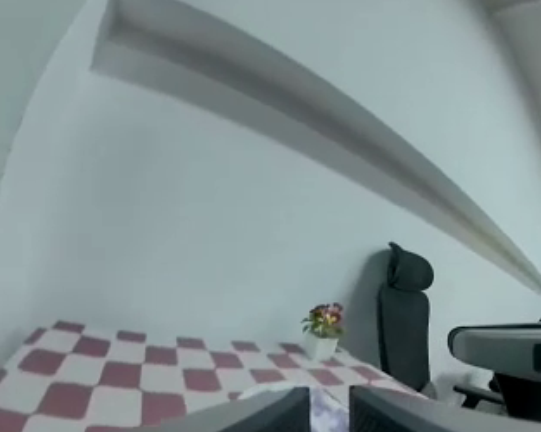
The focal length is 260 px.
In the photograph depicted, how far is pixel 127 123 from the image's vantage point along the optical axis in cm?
62.4

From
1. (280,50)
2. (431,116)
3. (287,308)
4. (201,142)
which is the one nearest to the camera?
(280,50)

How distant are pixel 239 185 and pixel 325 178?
0.29 m

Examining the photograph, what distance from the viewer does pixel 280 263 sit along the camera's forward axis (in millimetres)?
774

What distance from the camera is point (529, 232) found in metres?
1.54

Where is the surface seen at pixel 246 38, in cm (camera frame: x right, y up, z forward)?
(-7.1, 42.9, 59.7)

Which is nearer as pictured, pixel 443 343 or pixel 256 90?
pixel 256 90

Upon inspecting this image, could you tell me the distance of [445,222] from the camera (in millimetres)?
1163

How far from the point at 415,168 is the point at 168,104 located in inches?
35.51

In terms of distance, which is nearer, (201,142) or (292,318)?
(201,142)

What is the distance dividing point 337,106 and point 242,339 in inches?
29.06

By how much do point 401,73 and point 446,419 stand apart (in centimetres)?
101.6

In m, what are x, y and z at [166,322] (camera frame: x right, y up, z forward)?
(-0.274, -0.262, 0.627)

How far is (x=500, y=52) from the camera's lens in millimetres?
1331

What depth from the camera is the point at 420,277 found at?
0.91 metres

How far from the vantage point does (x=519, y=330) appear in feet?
0.36

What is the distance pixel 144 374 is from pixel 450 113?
4.374 ft

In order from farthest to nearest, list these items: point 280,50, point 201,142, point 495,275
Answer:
point 495,275 → point 201,142 → point 280,50

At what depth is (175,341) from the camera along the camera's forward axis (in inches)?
22.25

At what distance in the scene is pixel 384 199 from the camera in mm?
967

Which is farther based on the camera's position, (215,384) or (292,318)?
(292,318)

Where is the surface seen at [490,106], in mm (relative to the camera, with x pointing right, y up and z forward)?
(1209, 697, 1146)

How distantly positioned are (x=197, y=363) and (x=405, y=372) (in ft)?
2.32
